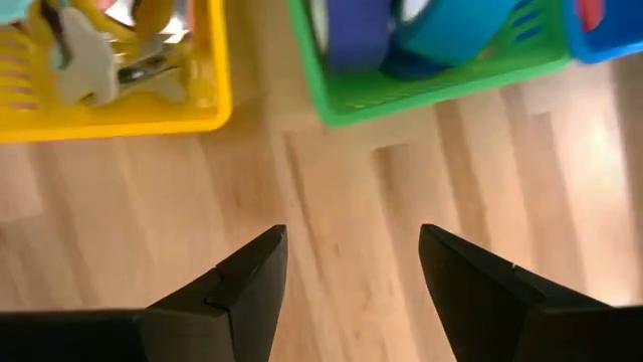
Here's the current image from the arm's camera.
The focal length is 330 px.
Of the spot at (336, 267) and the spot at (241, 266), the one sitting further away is the spot at (336, 267).
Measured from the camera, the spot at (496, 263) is 3 inches away.
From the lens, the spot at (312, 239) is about 7 inches away.
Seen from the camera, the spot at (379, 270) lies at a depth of 8 inches.
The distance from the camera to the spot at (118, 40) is 6 inches.
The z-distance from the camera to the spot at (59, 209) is 7 inches.
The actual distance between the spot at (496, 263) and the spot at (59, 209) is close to 8 inches.
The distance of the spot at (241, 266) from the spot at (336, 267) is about 5 inches.
